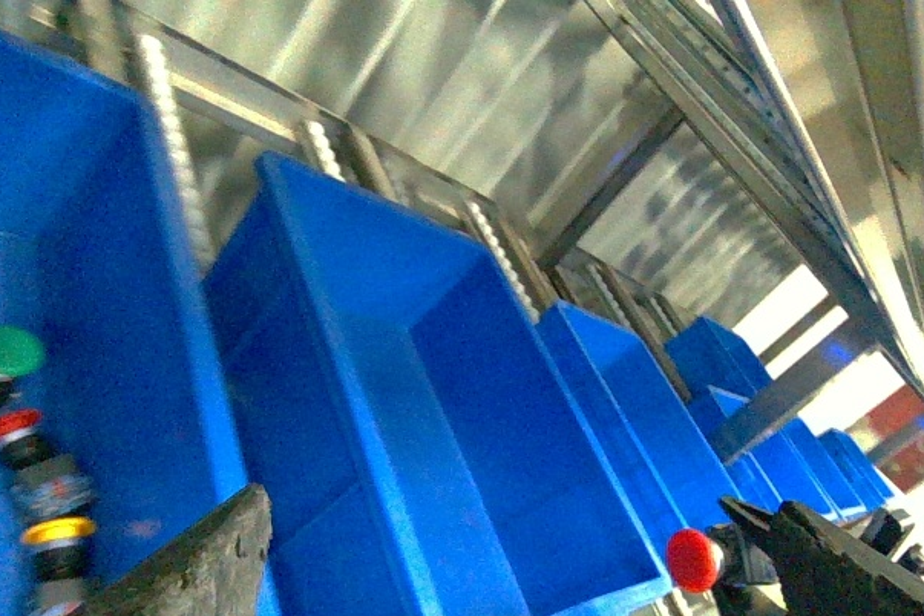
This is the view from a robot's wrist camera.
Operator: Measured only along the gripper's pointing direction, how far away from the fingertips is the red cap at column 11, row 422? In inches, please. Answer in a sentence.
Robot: Measured along the approach axis, the fingertips are short of the red cap at column 11, row 422 by 9.3 inches.
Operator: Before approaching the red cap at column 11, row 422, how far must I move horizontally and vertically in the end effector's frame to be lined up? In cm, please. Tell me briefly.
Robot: It's 28.8 centimetres to the left and 14.6 centimetres down.
